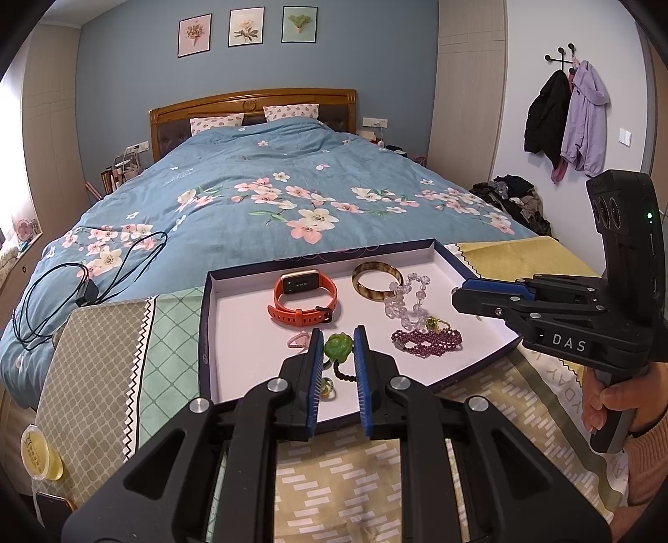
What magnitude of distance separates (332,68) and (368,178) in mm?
1575

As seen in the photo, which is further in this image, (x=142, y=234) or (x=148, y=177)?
(x=148, y=177)

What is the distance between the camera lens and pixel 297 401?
7.3 centimetres

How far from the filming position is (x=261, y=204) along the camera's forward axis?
58.3 centimetres

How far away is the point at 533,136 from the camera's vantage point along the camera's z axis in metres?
1.121

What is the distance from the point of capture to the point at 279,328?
0.800 ft

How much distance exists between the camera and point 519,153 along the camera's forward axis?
1.384 meters

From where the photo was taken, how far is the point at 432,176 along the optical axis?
1.072m

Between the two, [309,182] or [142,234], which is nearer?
[142,234]

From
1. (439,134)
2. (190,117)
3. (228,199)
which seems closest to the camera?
(228,199)

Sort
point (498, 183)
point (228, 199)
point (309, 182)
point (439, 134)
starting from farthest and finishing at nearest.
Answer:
point (439, 134), point (498, 183), point (309, 182), point (228, 199)

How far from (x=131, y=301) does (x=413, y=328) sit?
0.339m

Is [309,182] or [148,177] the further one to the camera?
[148,177]

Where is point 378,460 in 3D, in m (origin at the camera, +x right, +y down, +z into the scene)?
(0.030, 0.138, 0.146)

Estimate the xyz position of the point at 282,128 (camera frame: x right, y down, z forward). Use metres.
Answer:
(-0.393, -1.013, 1.621)

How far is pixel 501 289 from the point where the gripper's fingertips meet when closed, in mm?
130

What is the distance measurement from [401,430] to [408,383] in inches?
0.68

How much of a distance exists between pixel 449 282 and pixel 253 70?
225.4 cm

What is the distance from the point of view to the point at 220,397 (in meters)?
0.177

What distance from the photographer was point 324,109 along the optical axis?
1.848 metres

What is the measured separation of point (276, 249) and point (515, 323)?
420mm

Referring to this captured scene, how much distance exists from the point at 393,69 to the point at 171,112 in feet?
6.649

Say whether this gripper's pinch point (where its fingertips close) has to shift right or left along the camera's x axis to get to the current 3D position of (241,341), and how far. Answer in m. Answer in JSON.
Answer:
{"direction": "left", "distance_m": 0.090}

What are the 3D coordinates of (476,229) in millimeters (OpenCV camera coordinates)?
(396, -114, 649)

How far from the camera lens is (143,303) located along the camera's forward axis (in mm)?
246

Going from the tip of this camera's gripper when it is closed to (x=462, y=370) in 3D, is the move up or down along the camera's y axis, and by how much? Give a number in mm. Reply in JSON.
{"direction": "down", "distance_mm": 46}

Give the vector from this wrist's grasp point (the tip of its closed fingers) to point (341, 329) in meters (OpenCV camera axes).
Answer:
(0.005, 0.024, 0.116)
